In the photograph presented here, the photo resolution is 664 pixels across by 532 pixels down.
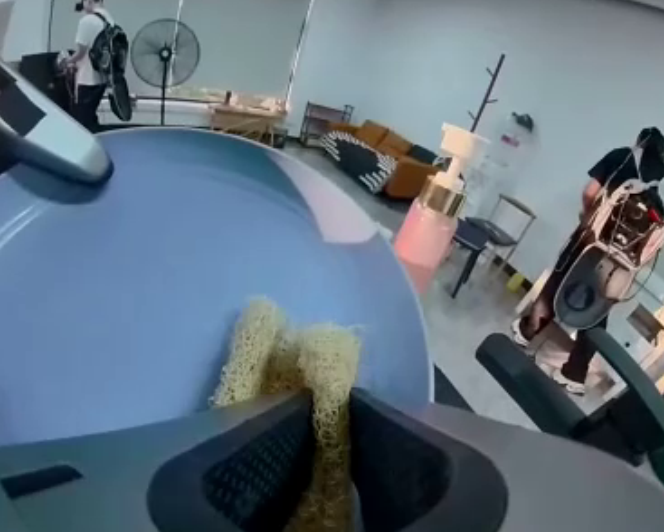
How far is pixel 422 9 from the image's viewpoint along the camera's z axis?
2637 mm

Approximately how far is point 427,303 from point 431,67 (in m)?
2.903

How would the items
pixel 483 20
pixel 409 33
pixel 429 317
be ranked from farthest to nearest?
1. pixel 409 33
2. pixel 483 20
3. pixel 429 317

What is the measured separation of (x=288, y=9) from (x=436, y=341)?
4386mm

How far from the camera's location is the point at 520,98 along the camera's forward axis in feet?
6.592

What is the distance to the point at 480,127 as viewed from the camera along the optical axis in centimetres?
241.4

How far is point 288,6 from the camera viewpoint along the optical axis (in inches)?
112.67

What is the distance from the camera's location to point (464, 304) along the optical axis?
5.850ft

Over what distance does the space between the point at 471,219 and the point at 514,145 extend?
91.8 centimetres

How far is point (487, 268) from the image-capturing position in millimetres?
2299

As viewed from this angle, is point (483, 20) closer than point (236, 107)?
Yes

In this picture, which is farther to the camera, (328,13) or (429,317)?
(328,13)

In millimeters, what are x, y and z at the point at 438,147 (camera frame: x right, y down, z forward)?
(1235, -1367, 2880)

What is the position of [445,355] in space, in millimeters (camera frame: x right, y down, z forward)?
(613, 487, 1379)

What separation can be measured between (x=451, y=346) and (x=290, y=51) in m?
4.233

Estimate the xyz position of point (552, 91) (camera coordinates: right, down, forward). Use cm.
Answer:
(195.0, -152.6, 175.0)

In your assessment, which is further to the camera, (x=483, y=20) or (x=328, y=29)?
(x=328, y=29)

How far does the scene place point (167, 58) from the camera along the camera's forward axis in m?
2.406

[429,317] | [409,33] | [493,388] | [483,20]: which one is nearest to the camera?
[493,388]

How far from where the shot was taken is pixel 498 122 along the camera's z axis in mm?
2168

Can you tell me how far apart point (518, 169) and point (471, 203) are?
57.3 centimetres

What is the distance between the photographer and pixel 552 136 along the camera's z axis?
1.851m

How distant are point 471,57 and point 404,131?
1218 millimetres
